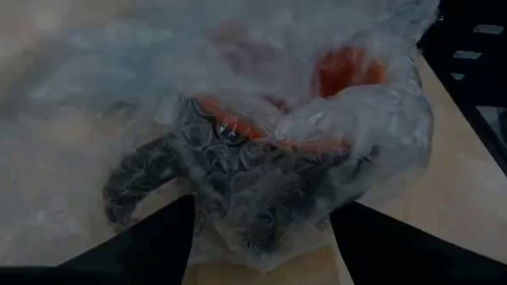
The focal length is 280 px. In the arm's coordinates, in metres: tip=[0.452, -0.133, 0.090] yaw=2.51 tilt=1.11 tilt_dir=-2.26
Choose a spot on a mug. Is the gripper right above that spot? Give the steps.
Mug: at (242, 174)
Spot straight below the gripper: (261, 207)
Offset right in the picture ≈ -0.010 m
Offset up in the picture ≈ -0.001 m
Picture right, in the arm's axes = (cos(yaw), sin(yaw)) = (cos(2.51), sin(2.51)) = (-0.807, 0.590)
Picture up, in the arm's axes = (-sin(yaw), cos(yaw)) = (-0.590, -0.807)
Move = offset right · picture right + offset up · picture up = -0.010 · (-0.807, 0.590) + (-0.001) · (-0.590, -0.807) = (0.009, -0.005) m
New position = tip + move = (0.452, -0.133) + (0.009, -0.005) = (0.461, -0.138) m
Distance to move = √(0.009² + (-0.005)²) = 0.010 m
Lined up (within 0.02 m)? 0.010 < 0.02, so yes
